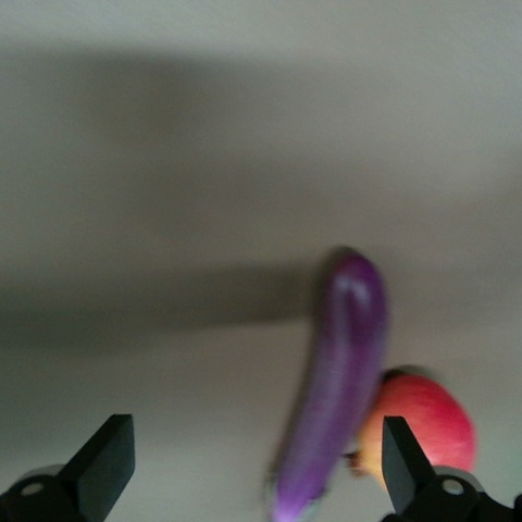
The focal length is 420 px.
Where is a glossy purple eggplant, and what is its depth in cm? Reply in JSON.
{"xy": [351, 332], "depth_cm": 22.8}
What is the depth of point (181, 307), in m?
0.227
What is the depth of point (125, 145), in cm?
18.3
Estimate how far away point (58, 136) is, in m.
0.173
